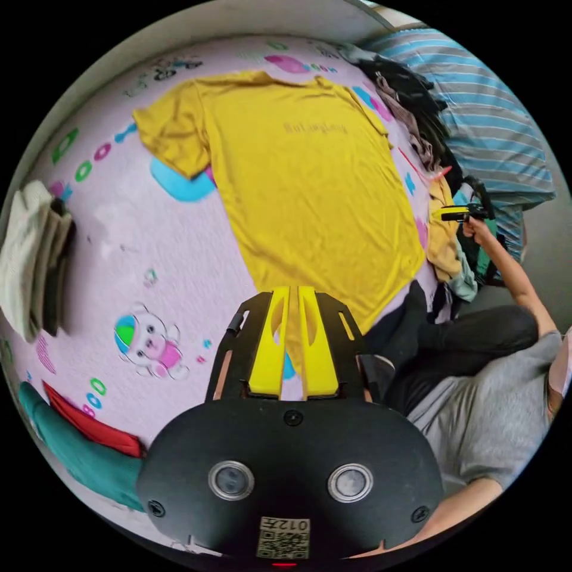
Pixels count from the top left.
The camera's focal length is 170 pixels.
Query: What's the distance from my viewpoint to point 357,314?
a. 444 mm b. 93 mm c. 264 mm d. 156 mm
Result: a.
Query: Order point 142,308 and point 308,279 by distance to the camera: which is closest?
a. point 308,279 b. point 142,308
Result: b.
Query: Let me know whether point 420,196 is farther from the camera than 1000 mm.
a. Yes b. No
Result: b.
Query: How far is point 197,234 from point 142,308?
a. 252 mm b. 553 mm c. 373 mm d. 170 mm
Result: d.
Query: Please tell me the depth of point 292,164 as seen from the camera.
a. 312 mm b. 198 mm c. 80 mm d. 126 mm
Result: a.
